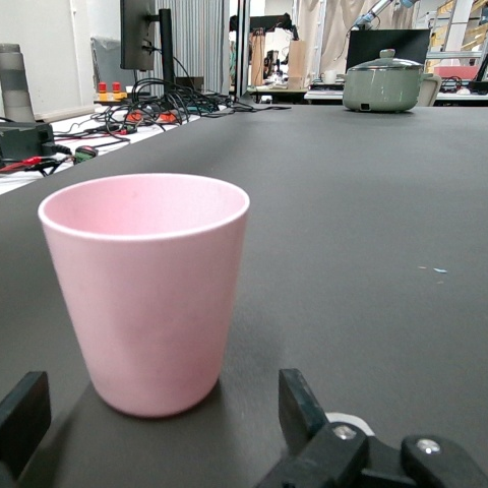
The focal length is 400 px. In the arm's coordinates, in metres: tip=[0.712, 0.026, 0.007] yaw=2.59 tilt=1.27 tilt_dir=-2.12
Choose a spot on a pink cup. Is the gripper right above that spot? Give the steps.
Pink cup: at (145, 246)
Where the gripper would land: (166, 400)
Error right in the picture ≈ 0.000 m
Error up in the picture ≈ -0.025 m (measured parallel to the ground, though from here the point appears above the landing spot)
Picture right, in the arm's axes = (cos(yaw), sin(yaw)) = (cos(2.59), sin(2.59)) = (-0.852, 0.524)
Picture up, in the arm's axes = (-sin(yaw), cos(yaw)) = (-0.524, -0.852)
Move = error right * picture right + error up * picture up = 0.000 * (-0.852, 0.524) + (-0.025) * (-0.524, -0.852) = (0.013, 0.021) m
Target = tip + move = (0.712, 0.026) + (0.013, 0.021) = (0.725, 0.047) m
Length of the move = sqrt(0.013^2 + 0.021^2) = 0.025 m
Lined up (within 0.02 m)? 0.025 >= 0.02, so no
